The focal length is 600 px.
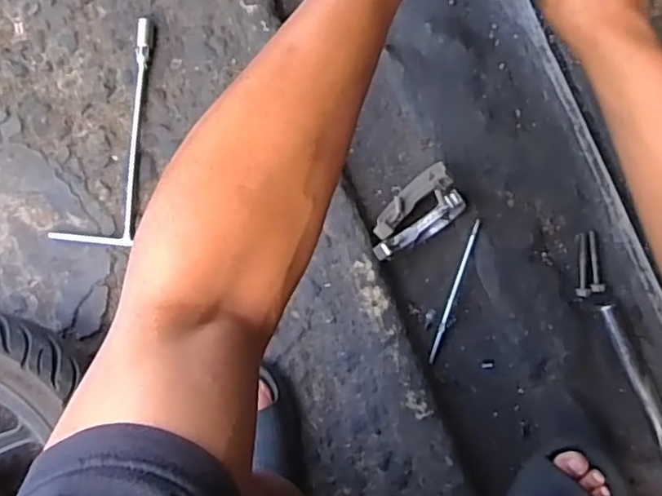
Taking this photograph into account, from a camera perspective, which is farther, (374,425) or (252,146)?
(374,425)

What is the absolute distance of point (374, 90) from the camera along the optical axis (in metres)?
0.781

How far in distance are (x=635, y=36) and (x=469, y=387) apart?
469 millimetres

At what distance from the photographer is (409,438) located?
2.289ft

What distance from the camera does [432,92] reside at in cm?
74.1

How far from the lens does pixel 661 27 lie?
69.8cm

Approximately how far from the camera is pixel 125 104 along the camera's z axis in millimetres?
767

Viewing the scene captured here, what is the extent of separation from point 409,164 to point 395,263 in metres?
0.128

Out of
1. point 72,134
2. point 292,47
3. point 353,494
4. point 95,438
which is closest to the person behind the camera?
point 95,438

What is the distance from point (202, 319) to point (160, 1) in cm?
61.6

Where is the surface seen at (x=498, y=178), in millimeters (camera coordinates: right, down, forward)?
(203, -84, 732)

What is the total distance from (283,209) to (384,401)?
0.446m

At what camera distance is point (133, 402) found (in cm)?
25.3

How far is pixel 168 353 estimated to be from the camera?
0.892ft

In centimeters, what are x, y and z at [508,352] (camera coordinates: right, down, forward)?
(21.5, 12.6, 73.4)

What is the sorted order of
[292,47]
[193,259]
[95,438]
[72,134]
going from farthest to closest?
[72,134], [292,47], [193,259], [95,438]

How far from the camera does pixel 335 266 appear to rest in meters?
0.729

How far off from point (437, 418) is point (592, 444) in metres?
0.171

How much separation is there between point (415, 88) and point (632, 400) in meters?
0.450

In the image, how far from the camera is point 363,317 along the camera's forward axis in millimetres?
719

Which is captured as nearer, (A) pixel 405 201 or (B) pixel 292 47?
(B) pixel 292 47

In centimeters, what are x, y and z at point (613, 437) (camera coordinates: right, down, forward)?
(33.6, 22.6, 72.0)

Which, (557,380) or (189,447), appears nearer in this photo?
(189,447)
